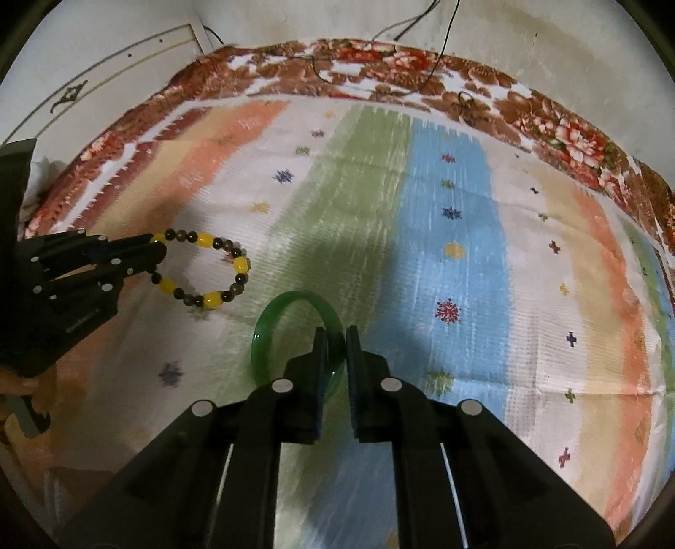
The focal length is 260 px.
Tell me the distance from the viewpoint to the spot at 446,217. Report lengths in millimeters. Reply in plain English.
The camera is separated from the spot at 446,217 by 249 mm.
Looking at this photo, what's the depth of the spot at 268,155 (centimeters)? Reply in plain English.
The spot at 268,155 sits 30.2 cm from the camera.
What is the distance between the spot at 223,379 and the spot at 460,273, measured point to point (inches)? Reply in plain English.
A string stretched from the spot at 223,379 to the spot at 460,273 would measure 8.2 in.
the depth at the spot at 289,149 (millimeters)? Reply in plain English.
The distance between the lens and the spot at 289,149 is 311 mm.
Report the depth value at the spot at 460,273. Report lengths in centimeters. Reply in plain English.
Relative to the camera, the spot at 460,273 sits at a depth of 21.1 cm.
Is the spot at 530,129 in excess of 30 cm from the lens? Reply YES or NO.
YES.
